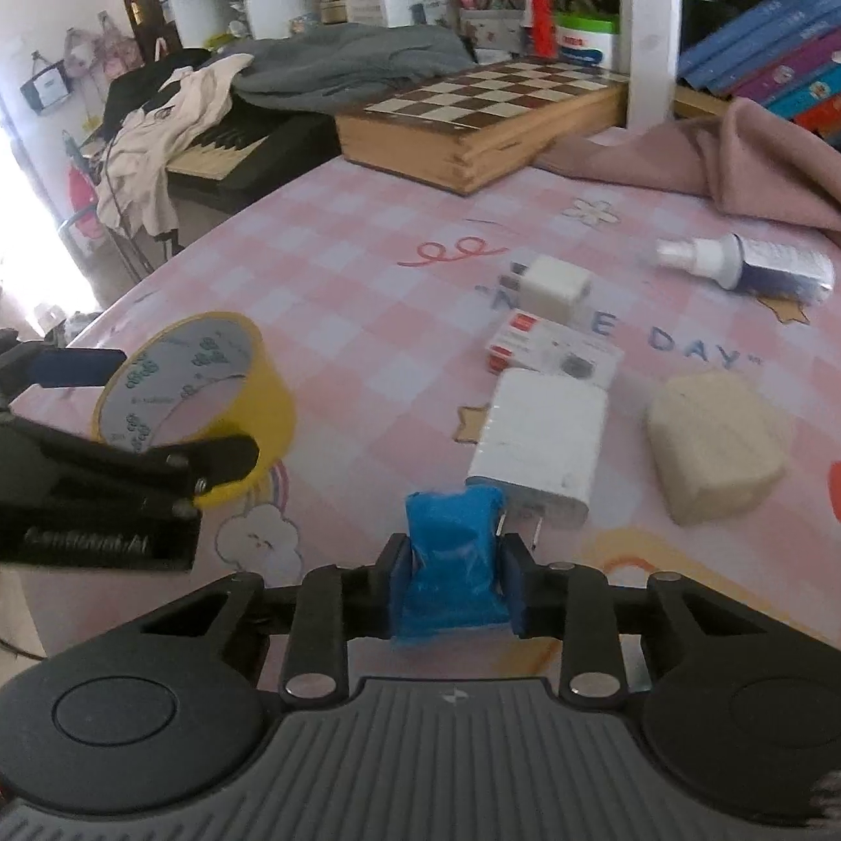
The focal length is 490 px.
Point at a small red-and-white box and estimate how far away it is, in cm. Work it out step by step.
Pixel: (552, 352)
Endpoints: (491, 337), (620, 360)
Size in the image = sqrt((620 - 491)^2 + (360 - 337)^2) = 131 px
Actual size ≈ 5.7 cm
Distance = focal length * actual size / size in the image = 490 * 5.7 / 131 = 21.3 cm
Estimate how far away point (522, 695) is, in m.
0.056
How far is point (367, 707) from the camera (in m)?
0.053
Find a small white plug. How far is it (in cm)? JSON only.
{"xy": [556, 284], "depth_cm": 21.3}
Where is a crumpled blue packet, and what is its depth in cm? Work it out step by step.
Pixel: (452, 563)
Endpoints: (443, 492), (450, 631)
Size in the image = sqrt((450 - 443)^2 + (631 - 492)^2) = 139 px
Actual size ≈ 3.9 cm
Distance = focal length * actual size / size in the image = 490 * 3.9 / 139 = 13.7 cm
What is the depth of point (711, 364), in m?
0.210
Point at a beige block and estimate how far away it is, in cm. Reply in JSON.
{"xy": [714, 443], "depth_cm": 15.6}
